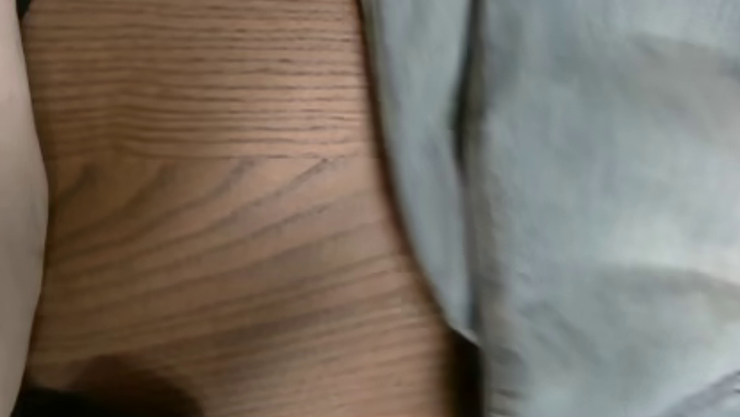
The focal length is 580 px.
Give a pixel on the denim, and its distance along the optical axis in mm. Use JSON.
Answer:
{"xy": [666, 198], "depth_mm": 279}

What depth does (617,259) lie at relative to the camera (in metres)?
0.277

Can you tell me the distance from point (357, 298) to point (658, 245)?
0.483 ft

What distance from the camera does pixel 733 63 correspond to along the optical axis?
284 millimetres

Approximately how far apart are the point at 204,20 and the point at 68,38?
52mm

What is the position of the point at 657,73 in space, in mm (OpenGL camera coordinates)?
(131, 61, -274)

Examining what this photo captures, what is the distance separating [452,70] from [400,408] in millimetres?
154

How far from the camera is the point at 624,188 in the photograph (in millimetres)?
275

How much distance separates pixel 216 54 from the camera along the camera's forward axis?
9.29 inches

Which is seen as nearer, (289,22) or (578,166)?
(289,22)

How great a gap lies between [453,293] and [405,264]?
2.6 cm

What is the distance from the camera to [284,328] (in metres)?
0.249

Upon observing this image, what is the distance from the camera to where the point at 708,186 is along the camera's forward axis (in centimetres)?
28.2

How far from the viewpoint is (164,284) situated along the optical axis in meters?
0.237

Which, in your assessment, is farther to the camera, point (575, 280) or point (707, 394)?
point (707, 394)

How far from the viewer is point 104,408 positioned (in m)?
0.233

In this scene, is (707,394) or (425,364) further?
(707,394)

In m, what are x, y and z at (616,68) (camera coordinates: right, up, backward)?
(0.110, 0.062, -0.270)
